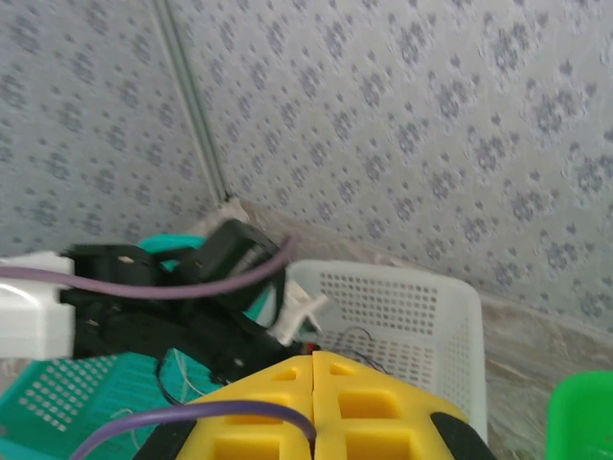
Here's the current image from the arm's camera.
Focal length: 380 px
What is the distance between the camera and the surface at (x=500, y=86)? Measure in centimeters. 43.5 cm
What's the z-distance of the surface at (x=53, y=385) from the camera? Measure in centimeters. 48.4 cm
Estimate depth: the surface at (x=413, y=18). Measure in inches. 17.8 in
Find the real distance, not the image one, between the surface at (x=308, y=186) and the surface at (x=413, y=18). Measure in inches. 14.4 in
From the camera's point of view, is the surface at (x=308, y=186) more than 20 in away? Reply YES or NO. YES
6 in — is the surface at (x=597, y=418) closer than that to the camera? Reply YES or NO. NO
